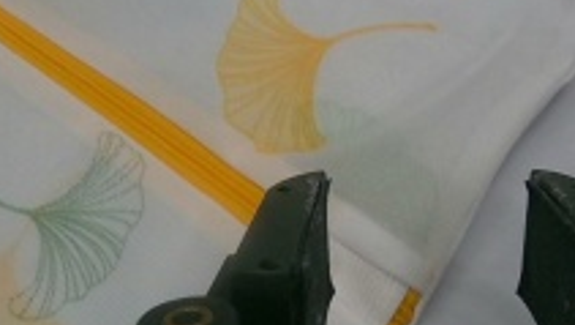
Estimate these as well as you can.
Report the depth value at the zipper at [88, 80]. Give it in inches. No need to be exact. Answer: 8 in or so.
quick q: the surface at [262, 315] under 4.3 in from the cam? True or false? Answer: true
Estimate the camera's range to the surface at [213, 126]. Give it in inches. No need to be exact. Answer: Estimated at 7 in.
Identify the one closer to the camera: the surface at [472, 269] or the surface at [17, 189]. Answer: The surface at [472, 269] is closest.
